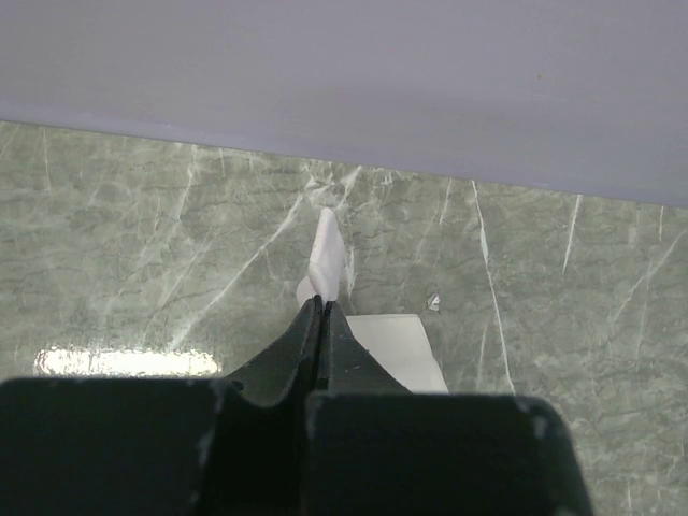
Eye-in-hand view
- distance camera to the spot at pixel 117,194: 24.5 centimeters
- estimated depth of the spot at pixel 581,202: 32.4 centimeters
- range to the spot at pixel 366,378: 8.1 centimeters
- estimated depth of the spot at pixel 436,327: 27.5 centimeters
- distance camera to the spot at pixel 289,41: 18.5 centimeters
